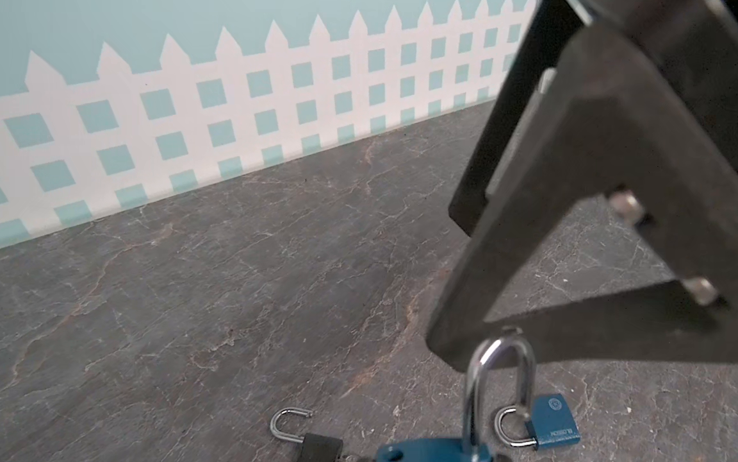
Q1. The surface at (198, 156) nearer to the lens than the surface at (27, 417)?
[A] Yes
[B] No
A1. B

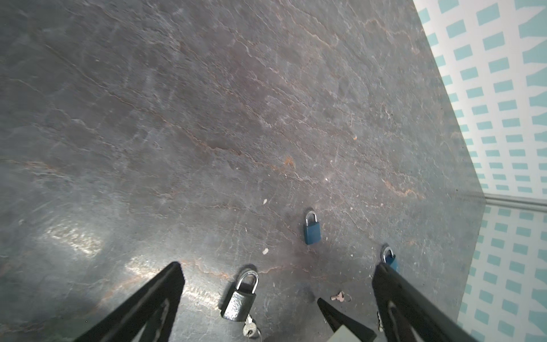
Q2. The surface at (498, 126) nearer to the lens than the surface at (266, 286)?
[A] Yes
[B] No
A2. B

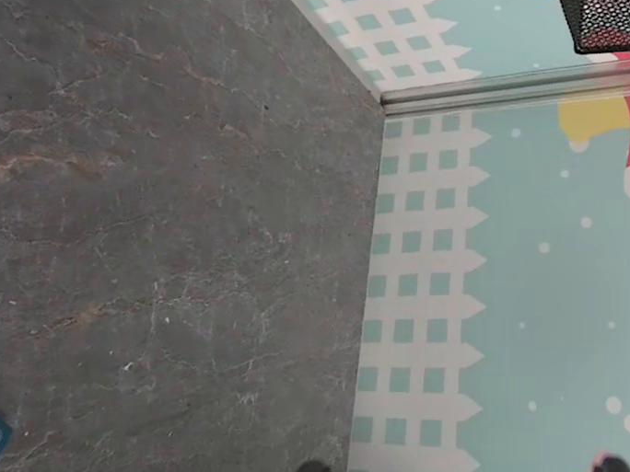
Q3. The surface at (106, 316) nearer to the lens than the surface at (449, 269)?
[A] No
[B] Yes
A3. B

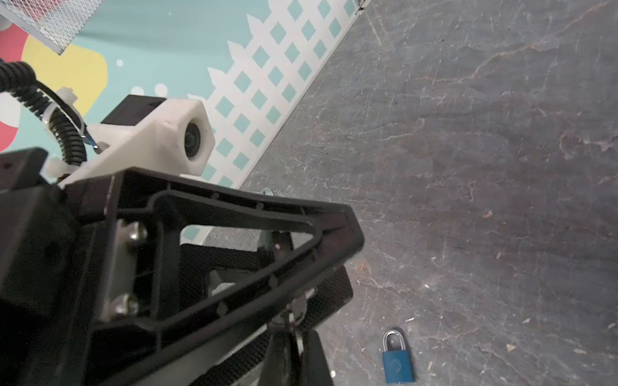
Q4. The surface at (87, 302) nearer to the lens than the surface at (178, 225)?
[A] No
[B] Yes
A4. B

